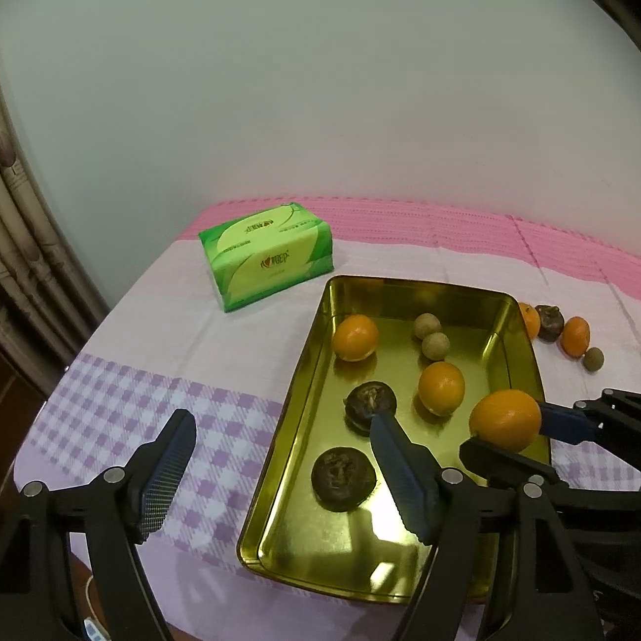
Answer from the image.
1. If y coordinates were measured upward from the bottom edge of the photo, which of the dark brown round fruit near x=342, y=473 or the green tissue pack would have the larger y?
the green tissue pack
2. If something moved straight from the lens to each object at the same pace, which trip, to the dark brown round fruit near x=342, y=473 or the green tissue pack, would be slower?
the green tissue pack
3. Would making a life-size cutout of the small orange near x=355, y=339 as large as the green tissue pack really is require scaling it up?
yes
